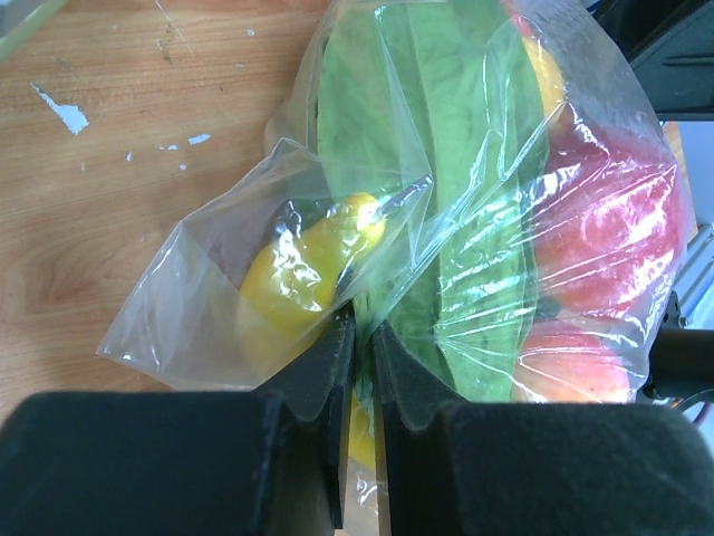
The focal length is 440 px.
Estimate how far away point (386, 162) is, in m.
0.149
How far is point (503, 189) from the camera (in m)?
0.155
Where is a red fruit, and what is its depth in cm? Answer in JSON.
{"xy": [610, 214], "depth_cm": 16.8}
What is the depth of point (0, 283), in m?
0.128
